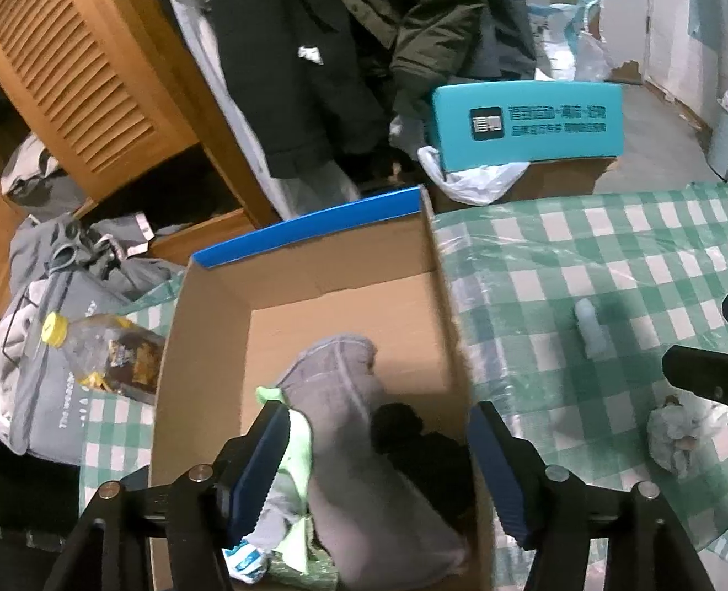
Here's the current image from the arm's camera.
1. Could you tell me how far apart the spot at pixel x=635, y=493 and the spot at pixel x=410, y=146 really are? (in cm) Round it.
62 centimetres
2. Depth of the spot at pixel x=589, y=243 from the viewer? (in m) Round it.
0.31 metres
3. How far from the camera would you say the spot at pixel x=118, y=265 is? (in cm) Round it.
77 centimetres
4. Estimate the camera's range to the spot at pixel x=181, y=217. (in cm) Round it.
91 centimetres
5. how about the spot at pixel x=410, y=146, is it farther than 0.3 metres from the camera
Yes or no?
Yes
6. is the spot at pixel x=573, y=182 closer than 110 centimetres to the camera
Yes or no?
Yes
